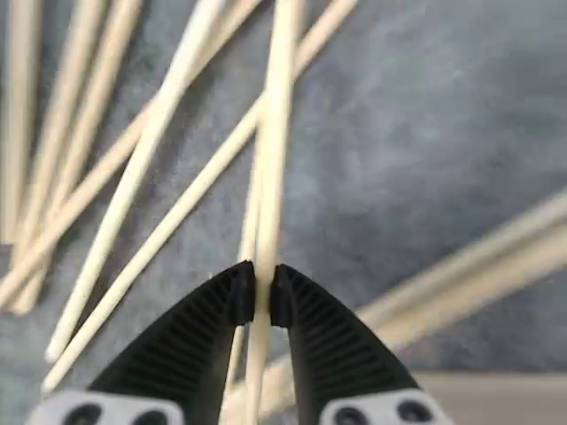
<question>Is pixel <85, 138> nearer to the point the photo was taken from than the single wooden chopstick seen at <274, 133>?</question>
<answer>No.</answer>
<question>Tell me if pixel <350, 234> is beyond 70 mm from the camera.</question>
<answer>Yes.</answer>
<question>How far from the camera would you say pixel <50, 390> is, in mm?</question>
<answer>The depth of pixel <50, 390> is 168 mm.</answer>
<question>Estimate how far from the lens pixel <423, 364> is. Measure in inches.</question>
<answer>The range from the camera to pixel <423, 364> is 7.3 in.</answer>
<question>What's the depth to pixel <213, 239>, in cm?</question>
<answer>Seen from the camera, pixel <213, 239> lies at a depth of 15.9 cm.</answer>
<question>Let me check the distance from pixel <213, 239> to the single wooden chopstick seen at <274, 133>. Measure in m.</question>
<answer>The direct distance between pixel <213, 239> and the single wooden chopstick seen at <274, 133> works out to 0.060 m.</answer>
